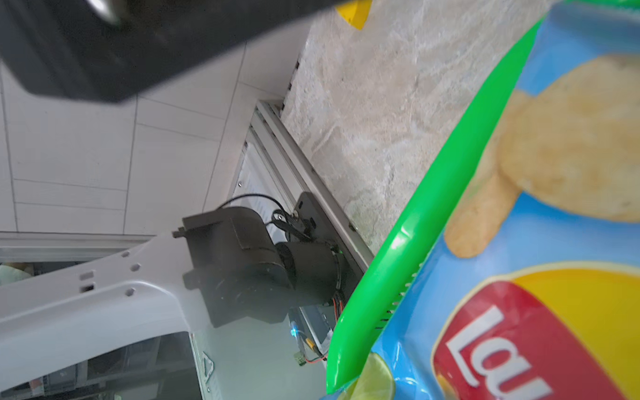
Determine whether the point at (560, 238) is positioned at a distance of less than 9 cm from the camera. yes
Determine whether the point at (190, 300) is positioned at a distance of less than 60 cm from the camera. yes
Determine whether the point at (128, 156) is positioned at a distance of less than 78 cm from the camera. yes
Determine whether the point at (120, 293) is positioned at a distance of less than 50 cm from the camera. yes
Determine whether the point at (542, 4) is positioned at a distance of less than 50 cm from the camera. yes
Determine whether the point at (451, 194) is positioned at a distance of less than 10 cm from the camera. no
